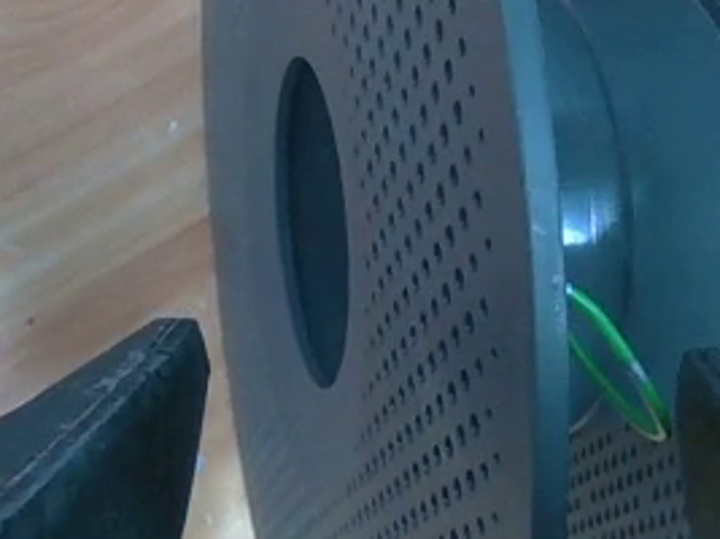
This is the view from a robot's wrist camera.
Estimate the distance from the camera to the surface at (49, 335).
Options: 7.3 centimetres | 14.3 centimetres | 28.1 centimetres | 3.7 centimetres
28.1 centimetres
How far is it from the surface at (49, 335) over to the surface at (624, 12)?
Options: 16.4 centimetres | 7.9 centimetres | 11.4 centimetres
16.4 centimetres
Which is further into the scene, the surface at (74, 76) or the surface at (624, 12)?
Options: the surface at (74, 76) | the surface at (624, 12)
the surface at (74, 76)
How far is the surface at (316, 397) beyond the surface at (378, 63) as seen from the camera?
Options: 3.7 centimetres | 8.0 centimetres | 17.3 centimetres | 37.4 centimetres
3.7 centimetres
